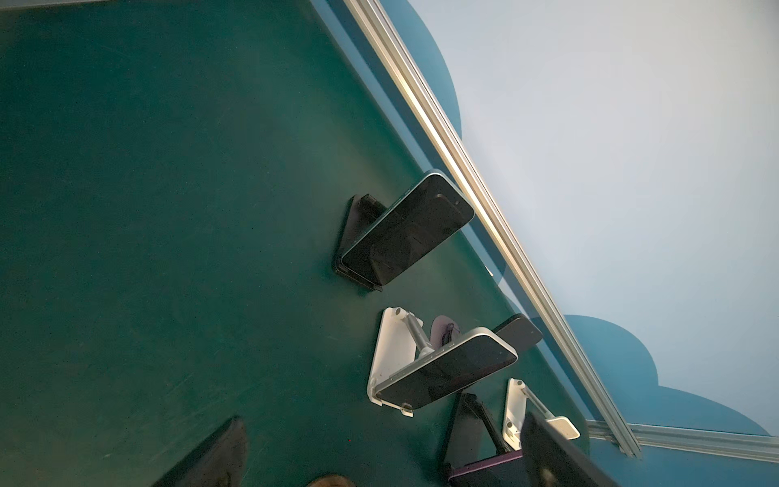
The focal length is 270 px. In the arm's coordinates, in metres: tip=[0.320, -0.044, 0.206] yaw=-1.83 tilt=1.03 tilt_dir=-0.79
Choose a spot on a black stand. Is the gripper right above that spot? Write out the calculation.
Black stand: at (366, 208)
Where the gripper would land: (231, 400)
Error right in the picture ≈ 0.125 m
Error up in the picture ≈ 0.218 m
Picture right, in the arm's axes = (cos(yaw), sin(yaw)) = (cos(-1.83), sin(-1.83)) = (-0.256, -0.967)
Picture up, in the arm's axes = (-sin(yaw), cos(yaw)) = (0.967, -0.256)
Move = error right * picture right + error up * picture up = 0.125 * (-0.256, -0.967) + 0.218 * (0.967, -0.256) = (0.179, -0.177) m
Goal = tip + move = (0.320, -0.044) + (0.179, -0.177) = (0.499, -0.221) m
Distance to move = sqrt(0.179^2 + (-0.177)^2) = 0.252 m
Lined up (within 0.02 m)? 0.252 >= 0.02, so no
